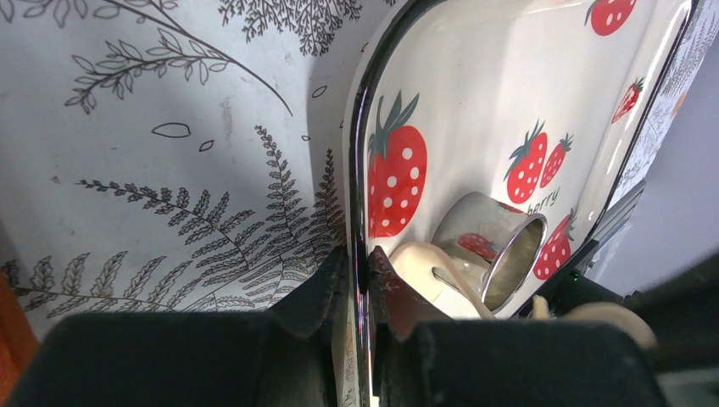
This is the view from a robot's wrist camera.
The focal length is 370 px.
Is the dough at <420, 264> more distant from the camera than 10cm? Answer in JSON.
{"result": true}
What's the depth to the surface at <284, 188> in cm? Answer in JSON.
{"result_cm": 11.8}
Let me know the depth of the surface at <267, 72>. Give it in cm. Answer in JSON.
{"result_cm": 9.8}
How far apart, point to point, are the surface at <284, 188> and the surface at <267, 72> in cm? Answer in JSON.
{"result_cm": 3.7}
Estimate depth: the surface at <606, 142>. Give it in cm. Answer in JSON.
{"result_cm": 34.0}
